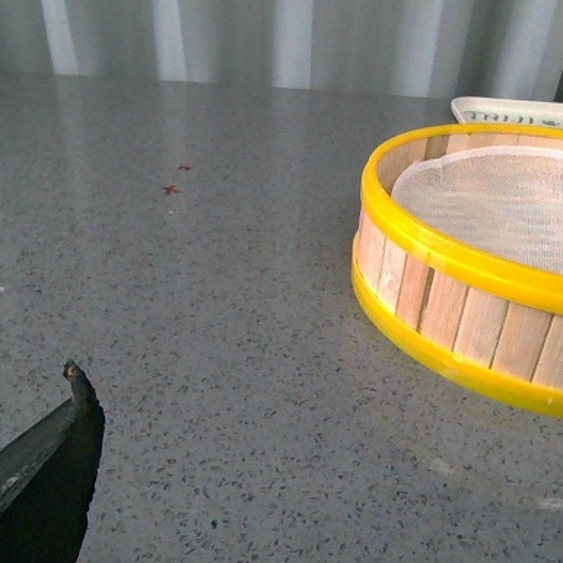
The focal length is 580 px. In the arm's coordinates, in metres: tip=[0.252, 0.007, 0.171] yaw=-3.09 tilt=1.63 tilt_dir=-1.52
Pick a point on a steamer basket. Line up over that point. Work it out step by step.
Steamer basket: pixel (527, 336)
Where the gripper would land: below the image
Gap right in the image ≈ 0.094 m
Gap up in the image ≈ 0.127 m
Image right, in the arm's axes = (cos(yaw), sin(yaw)) = (cos(-3.09), sin(-3.09)) = (-0.999, -0.052)
Image up, in the arm's axes = (-sin(yaw), cos(yaw)) = (0.052, -0.999)
Move = gap right × image right + gap up × image up = 0.094 × (-0.999, -0.052) + 0.127 × (0.052, -0.999) = (-0.087, -0.132) m
New position = tip + move = (0.252, 0.007) + (-0.087, -0.132) = (0.165, -0.125) m
Distance to move = √((-0.087)² + (-0.132)²) = 0.158 m
Already lined up (within 0.02 m)? 0.158 ≥ 0.02, so no
